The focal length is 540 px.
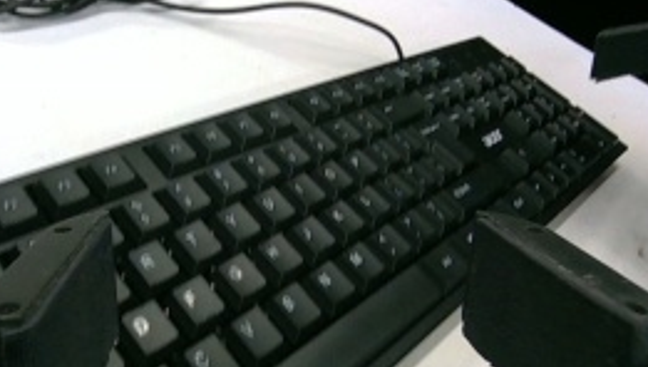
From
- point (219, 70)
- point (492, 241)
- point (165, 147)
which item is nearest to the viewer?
point (492, 241)

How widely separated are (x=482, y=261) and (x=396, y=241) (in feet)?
0.412

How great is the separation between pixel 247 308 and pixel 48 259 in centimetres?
10.8

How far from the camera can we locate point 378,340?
0.189 m

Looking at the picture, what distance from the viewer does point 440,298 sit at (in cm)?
21.7

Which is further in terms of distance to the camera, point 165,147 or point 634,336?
point 165,147

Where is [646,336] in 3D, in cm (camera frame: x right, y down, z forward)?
(3.9, 1.9, 7.1)

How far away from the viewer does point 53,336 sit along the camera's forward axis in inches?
2.63

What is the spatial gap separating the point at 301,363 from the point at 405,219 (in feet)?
0.292

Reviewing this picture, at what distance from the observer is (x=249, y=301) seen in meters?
0.178

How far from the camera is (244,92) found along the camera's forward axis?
296mm

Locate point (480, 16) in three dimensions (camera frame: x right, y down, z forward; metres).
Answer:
(0.137, -0.149, 0.512)

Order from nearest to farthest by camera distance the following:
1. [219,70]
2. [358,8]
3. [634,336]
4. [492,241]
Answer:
1. [634,336]
2. [492,241]
3. [219,70]
4. [358,8]

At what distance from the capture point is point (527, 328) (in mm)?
88

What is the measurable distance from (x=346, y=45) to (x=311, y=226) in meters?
0.201

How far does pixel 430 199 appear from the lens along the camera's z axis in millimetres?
253

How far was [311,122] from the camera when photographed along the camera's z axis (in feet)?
0.865

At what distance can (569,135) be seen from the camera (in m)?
0.359

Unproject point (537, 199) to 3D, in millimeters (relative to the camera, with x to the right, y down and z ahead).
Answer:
(107, 9, 290)

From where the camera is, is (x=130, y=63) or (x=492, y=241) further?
(x=130, y=63)

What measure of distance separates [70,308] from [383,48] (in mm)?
348

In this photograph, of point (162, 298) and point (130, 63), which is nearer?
point (162, 298)

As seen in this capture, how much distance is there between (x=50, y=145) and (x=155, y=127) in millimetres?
49
